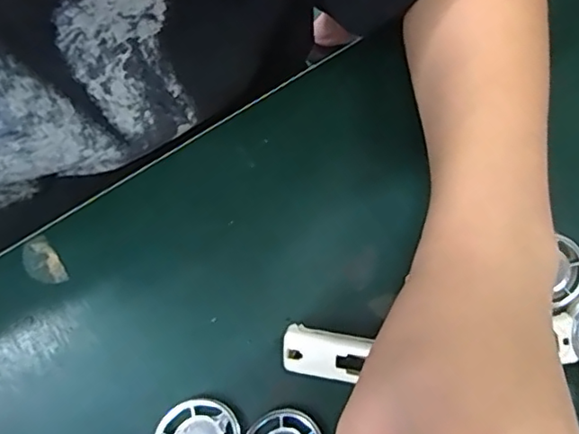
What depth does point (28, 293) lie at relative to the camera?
0.33m

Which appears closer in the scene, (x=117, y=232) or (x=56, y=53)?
(x=56, y=53)

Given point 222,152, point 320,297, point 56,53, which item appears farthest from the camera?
point 222,152

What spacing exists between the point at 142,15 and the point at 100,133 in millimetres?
65

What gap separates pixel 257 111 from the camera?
35.4 centimetres

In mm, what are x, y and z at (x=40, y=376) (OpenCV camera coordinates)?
(-121, 77, 314)

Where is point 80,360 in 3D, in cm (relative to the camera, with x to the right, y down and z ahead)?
(-10.3, 7.1, 31.5)

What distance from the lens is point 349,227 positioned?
12.97 inches

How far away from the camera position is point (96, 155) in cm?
30.0

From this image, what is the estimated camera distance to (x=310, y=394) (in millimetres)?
293

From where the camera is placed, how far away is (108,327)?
12.63 inches

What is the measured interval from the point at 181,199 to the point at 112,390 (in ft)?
0.34

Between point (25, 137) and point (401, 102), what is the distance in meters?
0.20

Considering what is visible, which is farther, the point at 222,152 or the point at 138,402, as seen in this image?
the point at 222,152

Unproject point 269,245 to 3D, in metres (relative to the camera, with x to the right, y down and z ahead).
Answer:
(-0.010, 0.015, 0.331)

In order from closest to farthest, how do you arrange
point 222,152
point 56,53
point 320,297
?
point 56,53 → point 320,297 → point 222,152

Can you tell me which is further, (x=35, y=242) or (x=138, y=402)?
(x=35, y=242)

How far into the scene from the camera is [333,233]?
330 mm

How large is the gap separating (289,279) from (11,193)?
0.18m

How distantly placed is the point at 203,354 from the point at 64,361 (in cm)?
6.9

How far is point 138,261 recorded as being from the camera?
332 millimetres

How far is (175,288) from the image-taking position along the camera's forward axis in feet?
1.07

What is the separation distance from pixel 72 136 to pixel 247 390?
0.495 ft
